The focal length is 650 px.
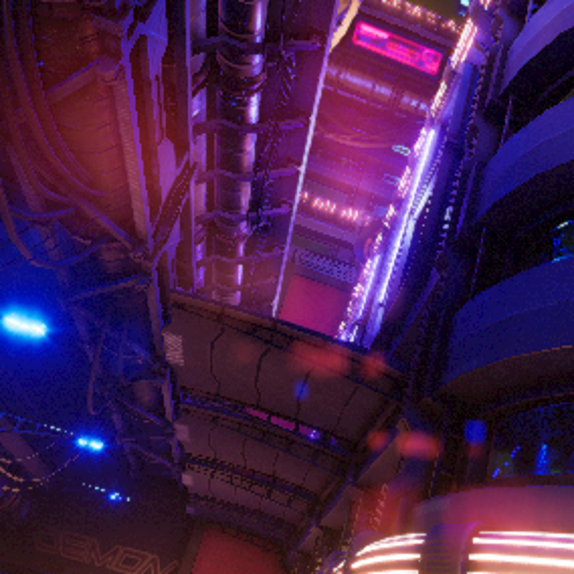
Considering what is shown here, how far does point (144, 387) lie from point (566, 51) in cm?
1396

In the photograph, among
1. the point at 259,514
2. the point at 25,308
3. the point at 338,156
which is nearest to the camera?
the point at 259,514

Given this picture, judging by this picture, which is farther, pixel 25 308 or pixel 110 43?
pixel 25 308

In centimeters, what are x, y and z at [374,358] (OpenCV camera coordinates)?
(147, 121, 1048)

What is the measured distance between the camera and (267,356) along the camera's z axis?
11.6 meters

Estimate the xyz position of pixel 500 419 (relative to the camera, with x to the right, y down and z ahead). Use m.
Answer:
(2.89, 1.79, 8.27)

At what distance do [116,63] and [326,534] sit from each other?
1347cm

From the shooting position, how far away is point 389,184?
47.4 metres

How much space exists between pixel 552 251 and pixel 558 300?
6.14 feet

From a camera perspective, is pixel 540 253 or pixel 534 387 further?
pixel 540 253

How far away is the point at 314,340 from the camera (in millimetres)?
10609

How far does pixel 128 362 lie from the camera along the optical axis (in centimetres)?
1793

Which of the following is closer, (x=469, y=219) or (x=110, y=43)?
(x=110, y=43)

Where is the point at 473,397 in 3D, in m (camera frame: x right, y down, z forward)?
(2.55, 1.50, 8.42)

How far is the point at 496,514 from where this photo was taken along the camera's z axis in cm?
639

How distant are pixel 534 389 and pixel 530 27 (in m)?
7.24

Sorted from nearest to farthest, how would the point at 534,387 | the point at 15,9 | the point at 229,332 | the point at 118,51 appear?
the point at 534,387 → the point at 15,9 → the point at 118,51 → the point at 229,332

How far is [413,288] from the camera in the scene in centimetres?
1277

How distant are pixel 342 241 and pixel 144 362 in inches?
1101

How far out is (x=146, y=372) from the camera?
18.6m

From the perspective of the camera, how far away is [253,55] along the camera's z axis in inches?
517

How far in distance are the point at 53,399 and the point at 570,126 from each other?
27.8m

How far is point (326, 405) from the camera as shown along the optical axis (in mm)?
12587
